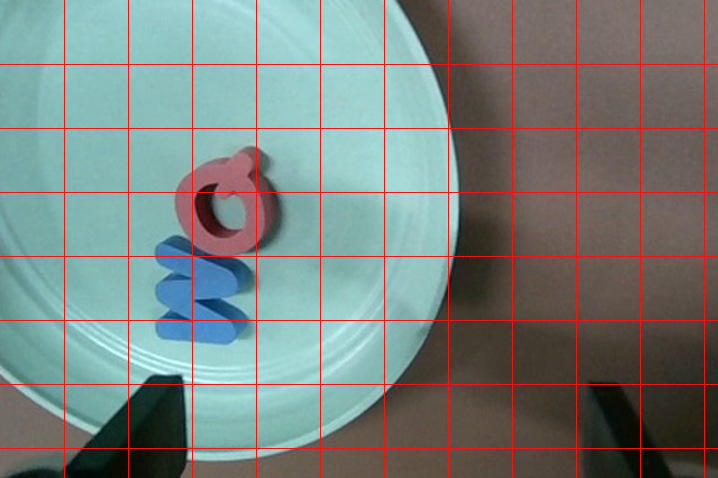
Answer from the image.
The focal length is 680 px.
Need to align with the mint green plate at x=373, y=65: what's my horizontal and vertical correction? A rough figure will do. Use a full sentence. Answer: To face the mint green plate at x=373, y=65 head-on, the hand should translate 0 inches to the left and 3 inches up.
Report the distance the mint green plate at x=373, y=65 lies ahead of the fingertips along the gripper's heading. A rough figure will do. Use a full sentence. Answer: The along-axis distance from the fingertips to the mint green plate at x=373, y=65 works out to 2 inches.
